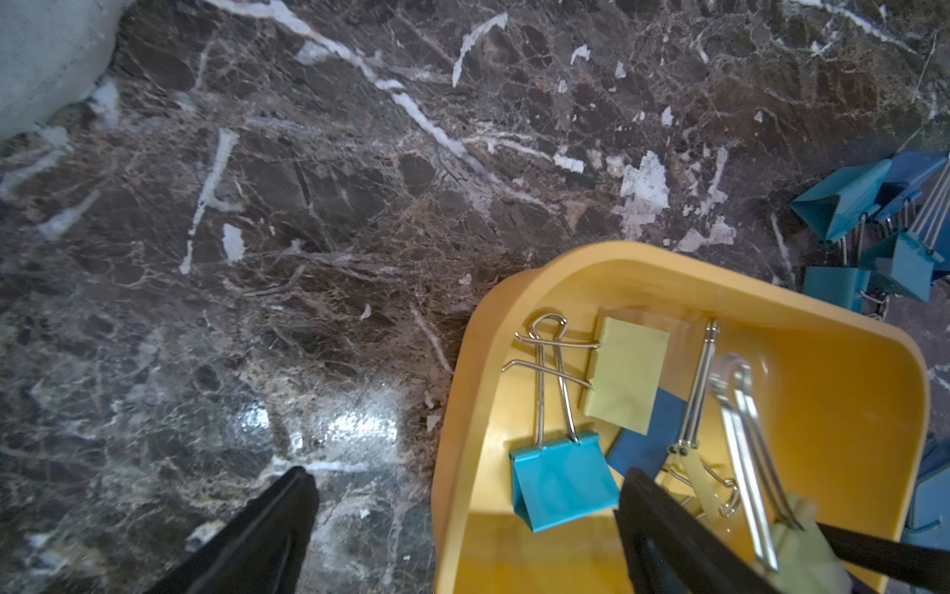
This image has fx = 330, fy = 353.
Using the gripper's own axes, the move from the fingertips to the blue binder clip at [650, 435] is 0.100 meters right, 0.058 meters down and 0.067 meters forward.
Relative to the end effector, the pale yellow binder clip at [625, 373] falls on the right.
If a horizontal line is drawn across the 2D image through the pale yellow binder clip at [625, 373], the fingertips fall below it.
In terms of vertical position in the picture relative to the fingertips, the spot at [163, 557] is further down.
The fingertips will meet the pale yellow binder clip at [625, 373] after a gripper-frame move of 0.082 meters right, 0.023 meters down and 0.074 meters forward.
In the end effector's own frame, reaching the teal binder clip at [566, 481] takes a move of 0.049 meters right, 0.064 meters down and 0.046 meters forward.
